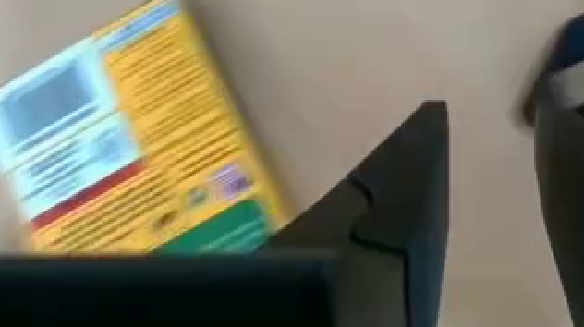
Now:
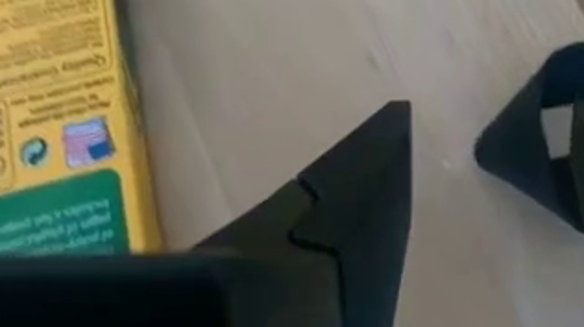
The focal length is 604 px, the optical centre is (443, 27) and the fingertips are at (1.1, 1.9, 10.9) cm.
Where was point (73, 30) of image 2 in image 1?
[193, 101]
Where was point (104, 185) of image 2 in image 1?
[251, 209]
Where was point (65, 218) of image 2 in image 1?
[233, 238]
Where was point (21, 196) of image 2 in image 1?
[197, 230]
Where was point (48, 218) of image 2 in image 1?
[222, 241]
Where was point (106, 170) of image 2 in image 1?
[249, 198]
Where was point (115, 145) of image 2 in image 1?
[251, 178]
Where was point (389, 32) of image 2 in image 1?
[426, 34]
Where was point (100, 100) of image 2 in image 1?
[230, 148]
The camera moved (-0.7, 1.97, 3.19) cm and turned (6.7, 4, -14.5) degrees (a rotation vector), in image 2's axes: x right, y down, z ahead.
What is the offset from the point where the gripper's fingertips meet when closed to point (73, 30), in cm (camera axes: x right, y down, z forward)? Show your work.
Same point in image 1: (193, 101)
Lens distortion: small
Without the rotation = (193, 101) rotated by (-6.7, -4, 14.5) degrees = (118, 103)
Shift in y = 103 - 30 = 73 px
Pixels from centre = 103 - 27 = 76 px
Depth = (focal length · move down - pixels from centre · move ahead) / shift = (604 · 1.97 - 76 · 3.19) / 73 = (1189.88 - 242.44) / 73 = 947.44 / 73 = 13.0 cm
Right of the camera = (x - centre x) · depth / focal length = (73 - 443) · 13.0 / 604 = -8.0 cm
Down from the camera = (y - centre y) · depth / focal length = (30 - 27) · 13.0 / 604 = 0.1 cm
Offset = (right, down, depth) - fingertips = (-8.0, 0.1, 13.0) - (1.1, 1.9, 10.9) = (-9.1, -1.8, 2.1) cm
Between the fingers? no
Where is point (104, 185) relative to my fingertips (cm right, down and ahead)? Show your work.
Same point in image 1: (251, 209)
Lens distortion: small
Without the rotation = (251, 209) rotated by (-6.7, -4, 14.5) degrees = (143, 231)
Shift in y = 231 - 185 = 46 px
Pixels from centre = 231 - 27 = 204 px
Depth = (focal length · move down - pixels from centre · move ahead) / shift = (604 · 1.97 - 204 · 3.19) / 46 = (1189.88 - 650.76) / 46 = 539.12 / 46 = 11.7 cm
Right of the camera = (x - centre x) · depth / focal length = (104 - 443) · 11.7 / 604 = -6.6 cm
Down from the camera = (y - centre y) · depth / focal length = (185 - 27) · 11.7 / 604 = 3.1 cm
Offset = (right, down, depth) - fingertips = (-6.6, 3.1, 11.7) - (1.1, 1.9, 10.9) = (-7.7, 1.2, 0.8) cm
Between the fingers? no
